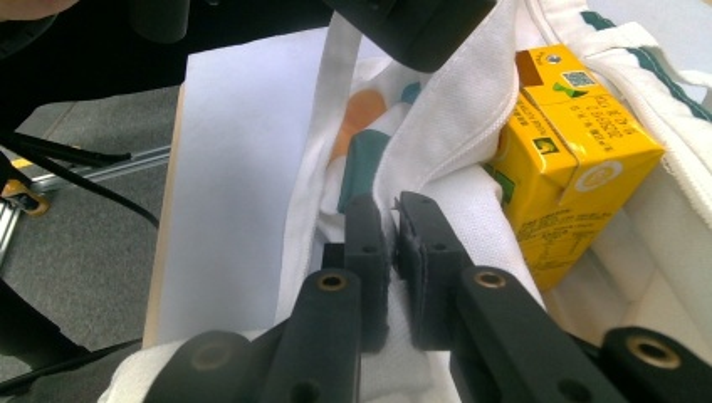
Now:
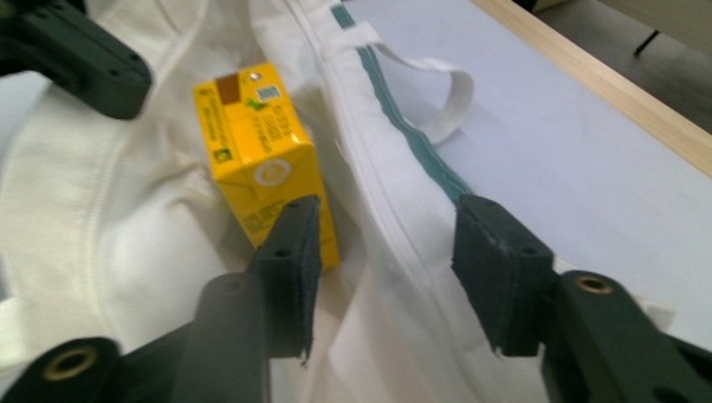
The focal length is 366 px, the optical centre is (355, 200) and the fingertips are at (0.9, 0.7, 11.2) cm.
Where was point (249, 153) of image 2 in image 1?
[583, 148]
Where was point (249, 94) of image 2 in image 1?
[554, 78]
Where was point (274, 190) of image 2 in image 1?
[578, 197]
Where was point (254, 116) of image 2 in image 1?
[572, 104]
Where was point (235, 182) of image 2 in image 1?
[555, 179]
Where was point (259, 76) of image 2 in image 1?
[558, 59]
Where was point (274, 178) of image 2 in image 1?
[592, 183]
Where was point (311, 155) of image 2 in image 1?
[651, 162]
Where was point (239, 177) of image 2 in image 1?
[564, 174]
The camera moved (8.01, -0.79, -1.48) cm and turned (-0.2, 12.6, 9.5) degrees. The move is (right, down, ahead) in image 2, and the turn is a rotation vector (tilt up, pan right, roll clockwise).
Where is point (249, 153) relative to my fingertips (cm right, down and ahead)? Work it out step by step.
Match in image 1: (583, 148)
Lens distortion: small
With the camera's turn undone = (583, 148) rotated by (0.2, -12.6, -9.5) degrees = (474, 125)
Disparity in x = 474 - 249 = 225 px
Pixels from centre = 474 - 355 = 119 px
Depth = (focal length * move right - pixels from centre * move ahead) / disparity = (366 * 8.01 - 119 * (-1.48)) / 225 = (2931.66 - (-176.12)) / 225 = 3107.78 / 225 = 13.8 cm
Right of the camera = (x - centre x) * depth / focal length = (249 - 355) * 13.8 / 366 = -4.0 cm
Down from the camera = (y - centre y) * depth / focal length = (153 - 200) * 13.8 / 366 = -1.8 cm
From the fingertips = (right, down, depth) - fingertips = (-4.0, -1.8, 13.8) - (0.9, 0.7, 11.2) = (-4.9, -2.5, 2.6) cm
Between the fingers? no
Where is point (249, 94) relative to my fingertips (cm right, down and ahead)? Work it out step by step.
Match in image 1: (554, 78)
Lens distortion: small
With the camera's turn undone = (554, 78) rotated by (0.2, -12.6, -9.5) degrees = (440, 64)
Disparity in x = 440 - 249 = 191 px
Pixels from centre = 440 - 355 = 85 px
Depth = (focal length * move right - pixels from centre * move ahead) / disparity = (366 * 8.01 - 85 * (-1.48)) / 191 = (2931.66 - (-125.8)) / 191 = 3057.46 / 191 = 16.0 cm
Right of the camera = (x - centre x) * depth / focal length = (249 - 355) * 16.0 / 366 = -4.6 cm
Down from the camera = (y - centre y) * depth / focal length = (94 - 200) * 16.0 / 366 = -4.6 cm
From the fingertips = (right, down, depth) - fingertips = (-4.6, -4.6, 16.0) - (0.9, 0.7, 11.2) = (-5.5, -5.3, 4.8) cm
Between the fingers? no
